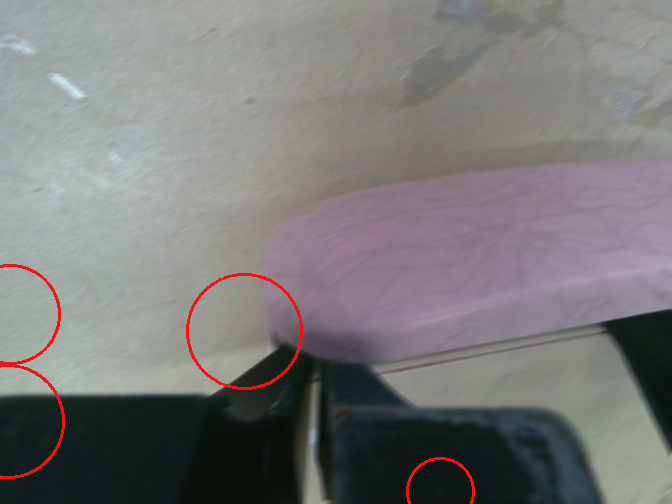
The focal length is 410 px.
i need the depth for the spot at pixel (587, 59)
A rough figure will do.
151 millimeters.
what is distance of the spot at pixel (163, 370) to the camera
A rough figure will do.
154 millimeters.
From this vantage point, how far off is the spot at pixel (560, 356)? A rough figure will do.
192 millimeters.
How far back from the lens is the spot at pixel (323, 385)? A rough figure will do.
89 millimeters.
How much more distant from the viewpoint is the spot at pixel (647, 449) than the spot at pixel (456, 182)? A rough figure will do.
79 millimeters.
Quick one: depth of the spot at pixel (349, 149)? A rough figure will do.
144 millimeters.
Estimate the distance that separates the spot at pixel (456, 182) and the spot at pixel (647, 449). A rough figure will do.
202 millimeters.
